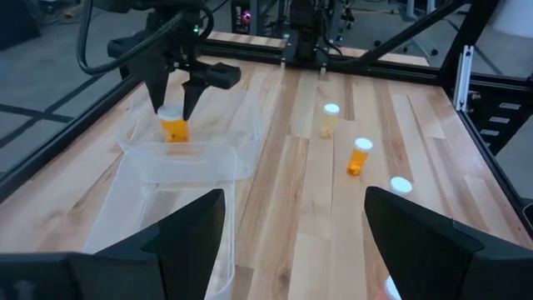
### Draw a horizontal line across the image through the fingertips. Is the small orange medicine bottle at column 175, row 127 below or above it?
Above

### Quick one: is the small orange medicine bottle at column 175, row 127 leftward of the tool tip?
Yes

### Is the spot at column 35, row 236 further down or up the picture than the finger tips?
Down

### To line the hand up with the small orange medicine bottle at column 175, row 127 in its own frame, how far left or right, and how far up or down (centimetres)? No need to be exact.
Left by 16 cm; down by 5 cm

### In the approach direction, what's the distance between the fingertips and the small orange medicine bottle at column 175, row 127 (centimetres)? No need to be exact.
~32 cm

